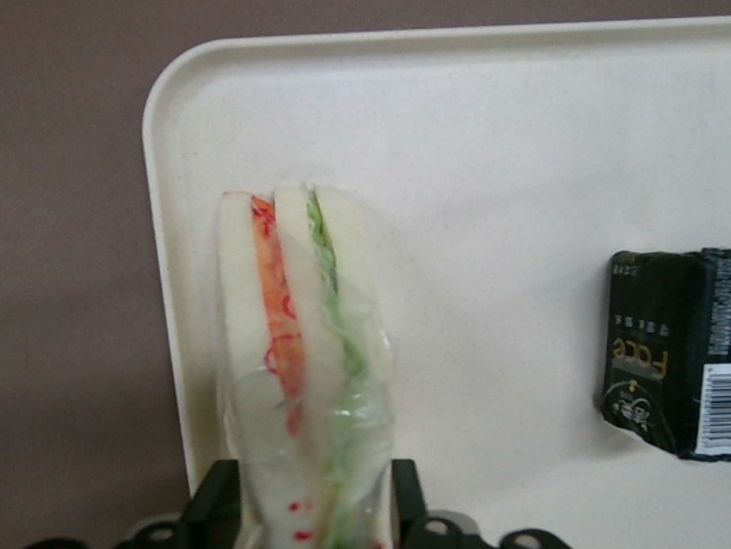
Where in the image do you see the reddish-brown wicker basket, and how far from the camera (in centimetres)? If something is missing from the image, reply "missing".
missing

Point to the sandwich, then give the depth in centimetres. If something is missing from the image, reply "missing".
(x=302, y=391), 14 centimetres

